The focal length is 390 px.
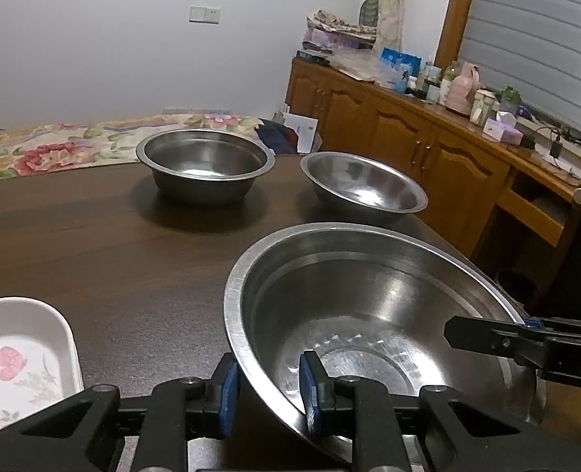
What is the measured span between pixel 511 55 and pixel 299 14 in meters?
1.25

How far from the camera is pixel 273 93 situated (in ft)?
7.69

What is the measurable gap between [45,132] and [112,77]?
83.3 centimetres

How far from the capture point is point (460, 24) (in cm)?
168.3

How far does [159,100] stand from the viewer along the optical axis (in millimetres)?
2035

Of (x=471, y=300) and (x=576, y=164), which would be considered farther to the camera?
(x=576, y=164)

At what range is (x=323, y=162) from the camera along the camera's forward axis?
0.42 m

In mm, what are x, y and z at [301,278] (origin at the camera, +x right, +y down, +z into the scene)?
(6, 24, 225)

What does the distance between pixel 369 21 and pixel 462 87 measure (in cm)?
96.0

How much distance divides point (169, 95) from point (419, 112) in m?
1.35

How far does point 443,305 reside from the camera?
23.3 cm

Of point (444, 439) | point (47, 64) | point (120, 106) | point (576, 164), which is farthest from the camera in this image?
point (120, 106)

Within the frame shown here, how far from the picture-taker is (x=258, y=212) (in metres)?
0.37

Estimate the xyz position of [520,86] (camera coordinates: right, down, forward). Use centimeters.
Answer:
(106.6, -71.8, 150.5)

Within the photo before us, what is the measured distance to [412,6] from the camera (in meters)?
1.89

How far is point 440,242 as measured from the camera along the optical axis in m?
0.40

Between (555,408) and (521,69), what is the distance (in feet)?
5.86

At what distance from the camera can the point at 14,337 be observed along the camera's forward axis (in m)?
0.17

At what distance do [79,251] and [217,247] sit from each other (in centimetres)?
10.9

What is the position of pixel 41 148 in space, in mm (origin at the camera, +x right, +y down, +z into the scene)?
(-775, -294, 1039)

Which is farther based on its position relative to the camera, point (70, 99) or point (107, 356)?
point (70, 99)

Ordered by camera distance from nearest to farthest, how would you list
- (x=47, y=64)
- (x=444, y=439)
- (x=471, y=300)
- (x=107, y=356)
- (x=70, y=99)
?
(x=444, y=439), (x=107, y=356), (x=471, y=300), (x=47, y=64), (x=70, y=99)

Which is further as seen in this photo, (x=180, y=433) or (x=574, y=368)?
(x=574, y=368)
